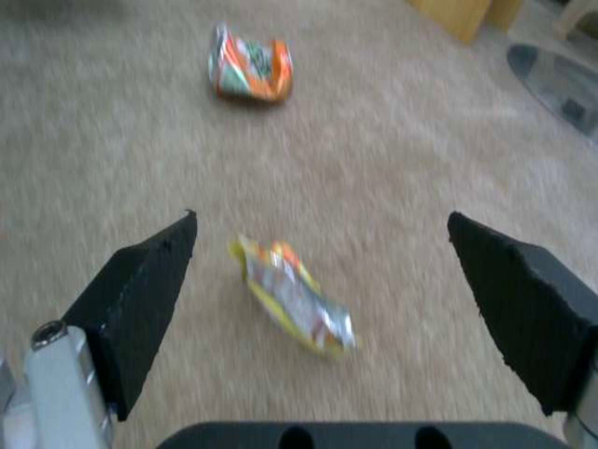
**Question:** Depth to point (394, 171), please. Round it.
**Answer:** 0.41 m from the camera.

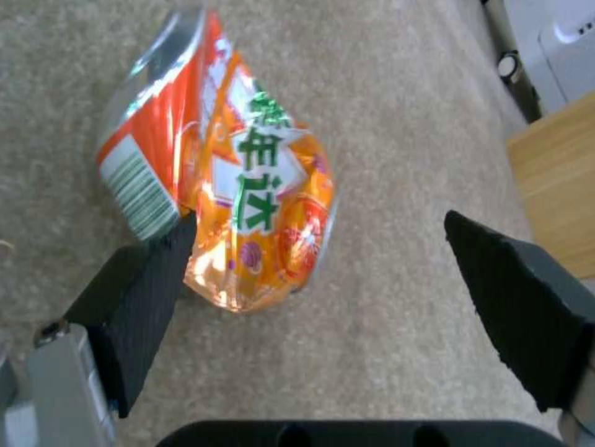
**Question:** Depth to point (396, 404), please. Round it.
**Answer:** 0.22 m from the camera.

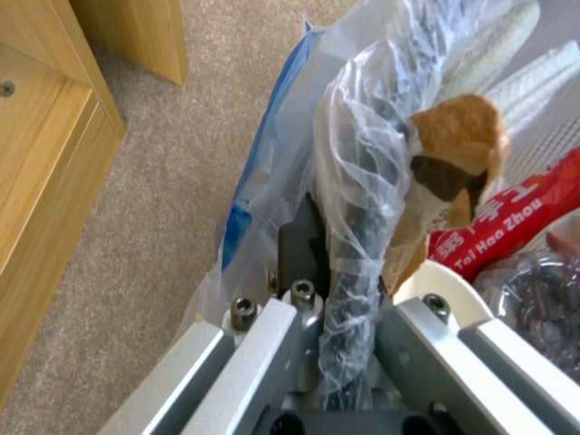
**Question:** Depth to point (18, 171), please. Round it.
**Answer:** 0.28 m from the camera.

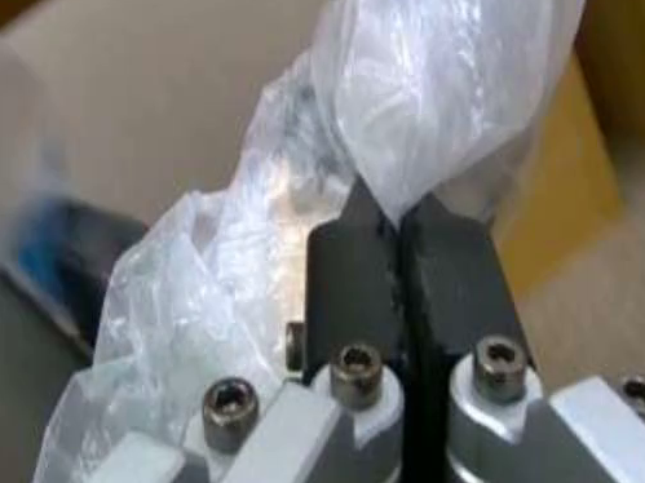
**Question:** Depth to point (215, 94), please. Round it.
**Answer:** 1.06 m from the camera.

